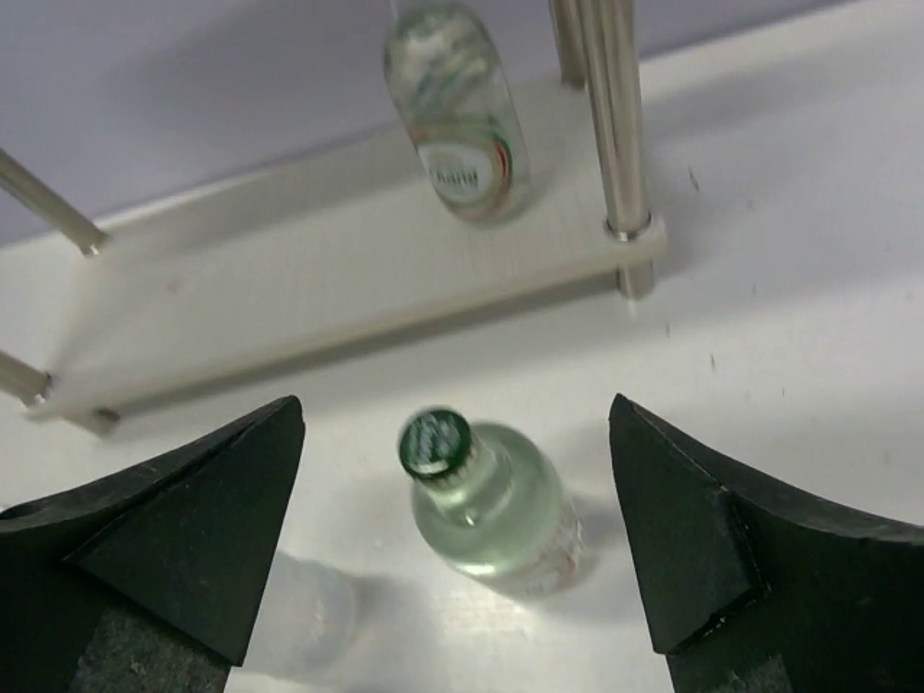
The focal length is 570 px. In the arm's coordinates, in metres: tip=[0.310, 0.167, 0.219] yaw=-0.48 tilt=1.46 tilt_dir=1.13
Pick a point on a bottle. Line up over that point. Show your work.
Bottle: pixel (443, 72)
Where the gripper would land: (544, 519)
Error right in the image ~ -0.022 m
Error up in the image ~ 0.214 m
Image right, in the arm's axes = (cos(yaw), sin(yaw)) = (cos(-0.48), sin(-0.48)) = (0.887, -0.462)
Image up, in the arm's axes = (-sin(yaw), cos(yaw)) = (0.462, 0.887)
Move = error right * image right + error up * image up = -0.022 * (0.887, -0.462) + 0.214 * (0.462, 0.887) = (0.079, 0.200) m
Goal = tip + move = (0.310, 0.167) + (0.079, 0.200) = (0.389, 0.367) m
Length of the move = sqrt(0.079**2 + 0.200**2) = 0.215 m
Lined up to begin with (within 0.02 m)? 0.215 >= 0.02, so no
